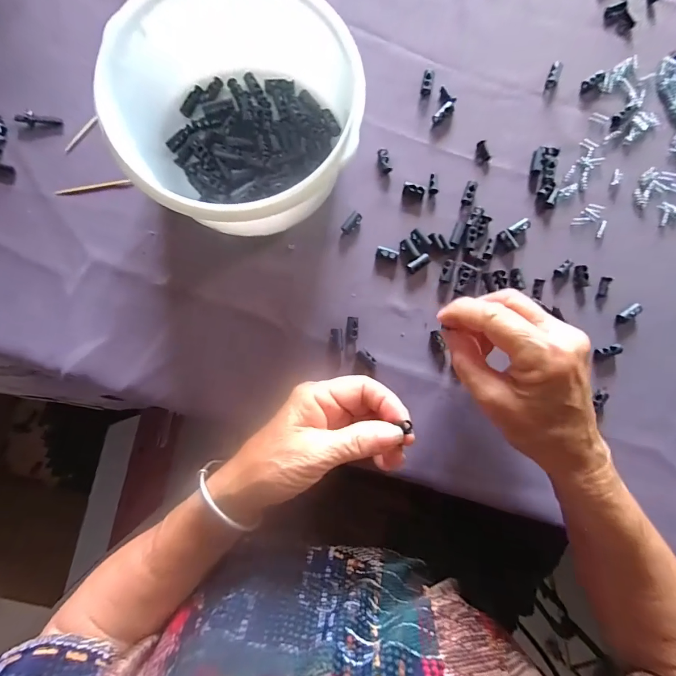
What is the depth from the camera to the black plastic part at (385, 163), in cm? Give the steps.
Opposite edges: (380, 148), (387, 175)
True span across the line of sight ≈ 2.3 cm
Apparent span = √((387 - 380)² + (175 - 148)²) = 28 px
Focal length ≈ 370 px
Depth = focal length · true span / apparent span = 370 · 2.3 / 28 = 30.4 cm
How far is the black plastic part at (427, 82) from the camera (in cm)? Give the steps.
Opposite edges: (429, 69), (424, 98)
True span across the line of sight ≈ 2.5 cm
Apparent span = √((429 - 424)² + (98 - 69)²) = 29 px
Depth = focal length · true span / apparent span = 370 · 2.5 / 29 = 31.9 cm
